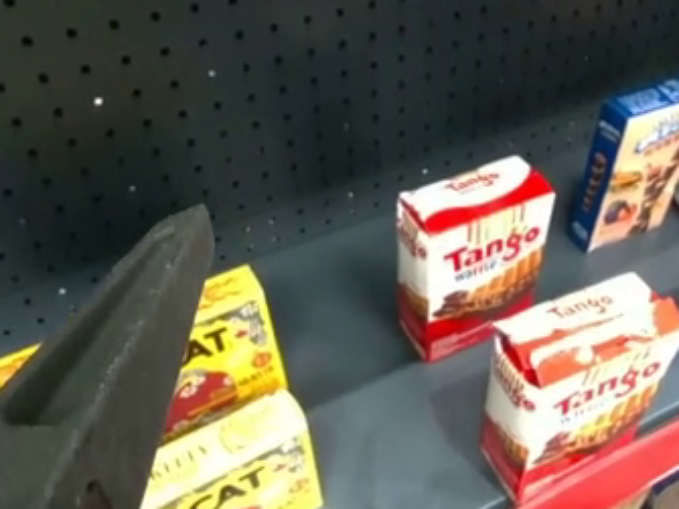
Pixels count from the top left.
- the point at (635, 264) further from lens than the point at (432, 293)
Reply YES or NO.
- YES
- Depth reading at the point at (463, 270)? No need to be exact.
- 43 cm
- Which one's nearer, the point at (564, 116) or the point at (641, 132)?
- The point at (641, 132)
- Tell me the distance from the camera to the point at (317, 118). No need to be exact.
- 51 cm
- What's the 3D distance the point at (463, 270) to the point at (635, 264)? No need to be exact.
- 21 cm
